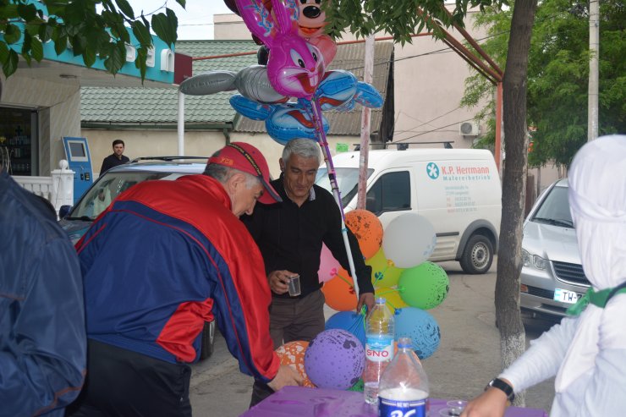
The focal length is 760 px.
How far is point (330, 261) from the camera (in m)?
5.445
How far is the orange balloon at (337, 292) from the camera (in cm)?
547.7
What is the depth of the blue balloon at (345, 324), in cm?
484.4
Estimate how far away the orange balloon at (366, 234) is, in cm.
552.7
